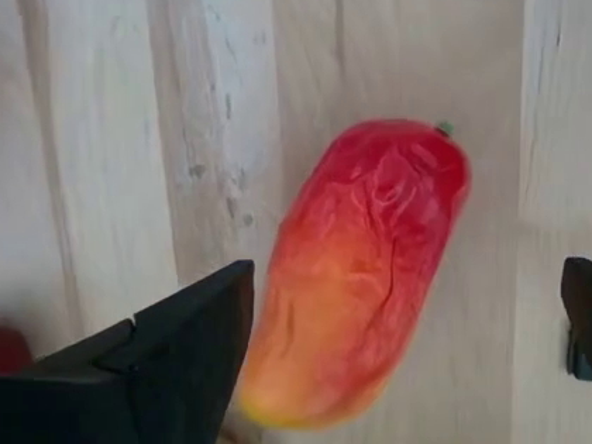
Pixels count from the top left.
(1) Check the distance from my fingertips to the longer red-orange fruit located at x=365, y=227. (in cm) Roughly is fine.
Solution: 3 cm
